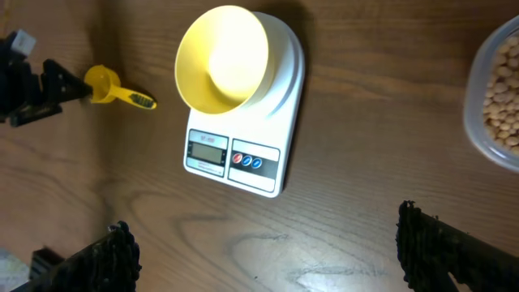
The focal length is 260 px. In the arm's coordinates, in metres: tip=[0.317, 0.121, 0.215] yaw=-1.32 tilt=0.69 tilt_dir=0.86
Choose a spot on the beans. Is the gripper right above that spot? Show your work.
Beans: pixel (505, 89)
Where the gripper would land: (344, 197)
Error right in the image ≈ 0.127 m
Error up in the image ≈ 0.087 m
Image right, in the arm's axes = (cos(yaw), sin(yaw)) = (cos(-1.32), sin(-1.32)) = (0.248, -0.969)
Image up, in the arm's axes = (-sin(yaw), cos(yaw)) = (0.969, 0.248)
Move = error right · image right + error up · image up = 0.127 · (0.248, -0.969) + 0.087 · (0.969, 0.248) = (0.116, -0.101) m
Target = tip + move = (0.317, 0.121) + (0.116, -0.101) = (0.433, 0.020) m
Length of the move = √(0.116² + (-0.101)²) = 0.154 m
Lined up (within 0.02 m)? 0.154 ≥ 0.02, so no
